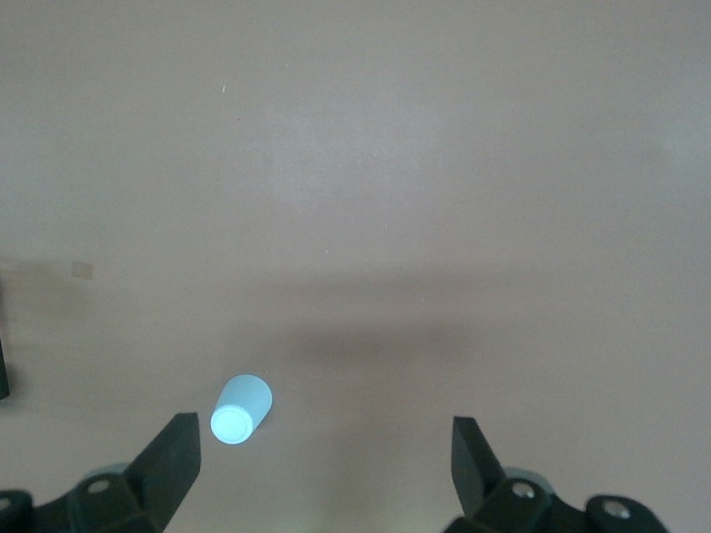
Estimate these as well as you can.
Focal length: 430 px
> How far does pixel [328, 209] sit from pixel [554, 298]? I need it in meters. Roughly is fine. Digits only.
0.35
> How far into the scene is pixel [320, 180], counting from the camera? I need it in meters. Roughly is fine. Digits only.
0.60
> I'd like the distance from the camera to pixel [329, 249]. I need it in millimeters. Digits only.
613
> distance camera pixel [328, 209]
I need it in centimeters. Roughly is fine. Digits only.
60
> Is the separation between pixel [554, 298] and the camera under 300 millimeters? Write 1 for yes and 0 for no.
0
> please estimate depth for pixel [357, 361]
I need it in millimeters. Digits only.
640
